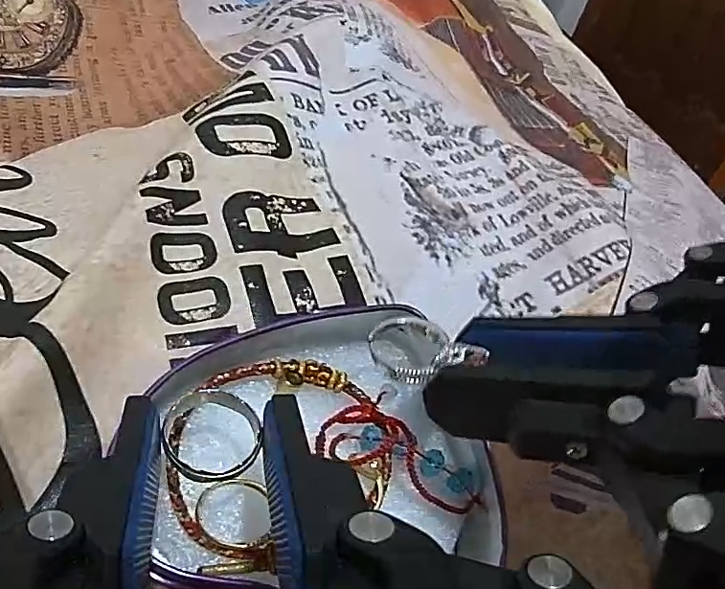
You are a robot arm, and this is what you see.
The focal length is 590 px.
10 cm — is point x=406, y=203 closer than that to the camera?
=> No.
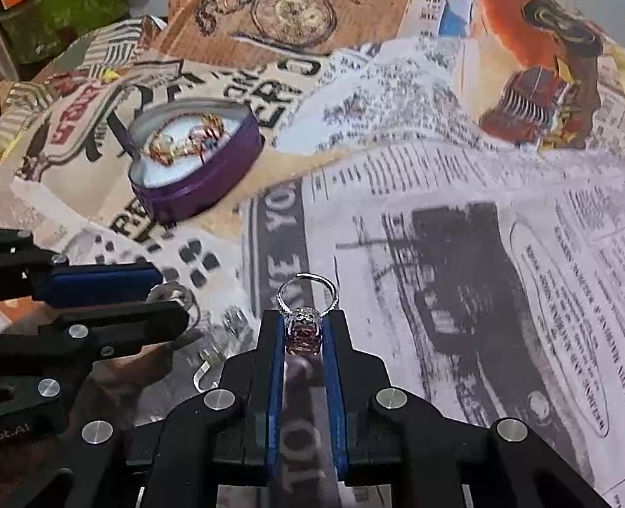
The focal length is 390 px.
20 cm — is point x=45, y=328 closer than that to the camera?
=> Yes.
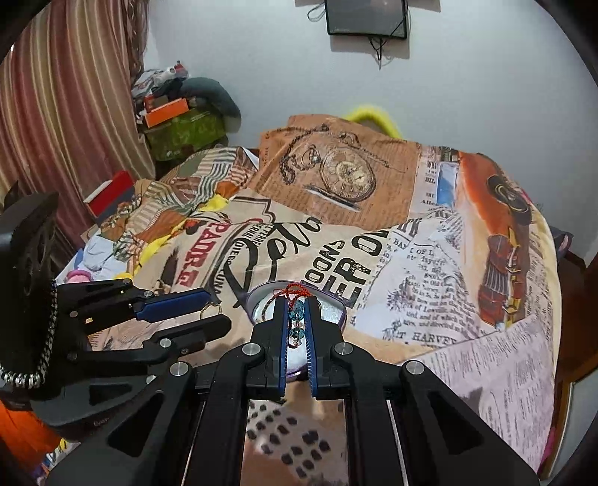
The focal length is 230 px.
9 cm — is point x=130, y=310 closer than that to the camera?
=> No.
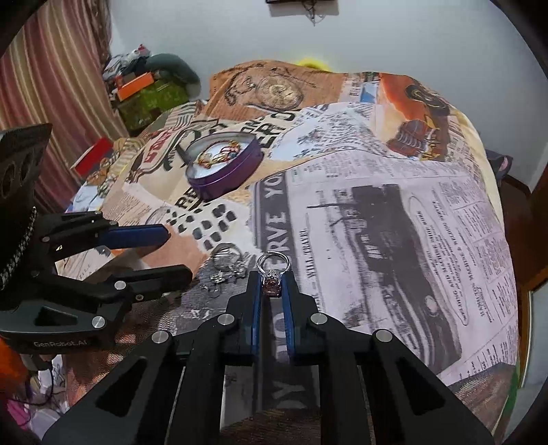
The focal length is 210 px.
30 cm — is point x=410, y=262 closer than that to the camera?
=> Yes.
